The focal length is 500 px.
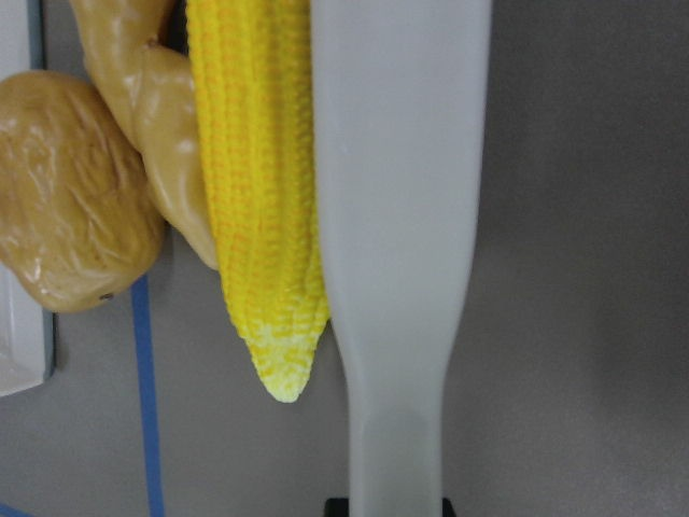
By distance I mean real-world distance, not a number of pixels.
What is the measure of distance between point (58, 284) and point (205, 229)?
62mm

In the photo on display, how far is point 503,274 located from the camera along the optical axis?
0.17m

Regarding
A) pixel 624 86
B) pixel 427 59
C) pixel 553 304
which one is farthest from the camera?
pixel 553 304

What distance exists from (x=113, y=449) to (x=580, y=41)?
0.28 metres

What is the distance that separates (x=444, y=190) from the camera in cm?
9.6

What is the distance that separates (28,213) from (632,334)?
0.21 meters

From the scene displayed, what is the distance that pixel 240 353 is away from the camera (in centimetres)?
22.2

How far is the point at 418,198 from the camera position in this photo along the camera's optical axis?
0.10 m

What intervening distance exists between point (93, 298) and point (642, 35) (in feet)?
0.68

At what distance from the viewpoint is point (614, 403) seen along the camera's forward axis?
17.1 centimetres

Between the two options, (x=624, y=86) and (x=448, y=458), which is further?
(x=448, y=458)

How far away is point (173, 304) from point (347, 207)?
0.512 feet

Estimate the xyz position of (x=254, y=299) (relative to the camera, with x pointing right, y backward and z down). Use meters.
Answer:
(-0.031, -0.167, 0.014)

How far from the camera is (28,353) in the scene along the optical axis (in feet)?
0.88

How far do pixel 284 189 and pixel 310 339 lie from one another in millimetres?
58

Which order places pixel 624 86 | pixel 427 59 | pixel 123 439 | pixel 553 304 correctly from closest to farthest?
pixel 427 59 < pixel 624 86 < pixel 553 304 < pixel 123 439

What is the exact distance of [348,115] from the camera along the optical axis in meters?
0.09

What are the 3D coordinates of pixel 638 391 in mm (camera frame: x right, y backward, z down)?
(99, -167, 45)

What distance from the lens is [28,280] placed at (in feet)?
0.61

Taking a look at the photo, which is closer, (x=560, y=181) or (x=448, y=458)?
(x=560, y=181)

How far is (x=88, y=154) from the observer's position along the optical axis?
18.0cm

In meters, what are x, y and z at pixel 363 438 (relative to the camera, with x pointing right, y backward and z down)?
(0.004, -0.110, 0.040)
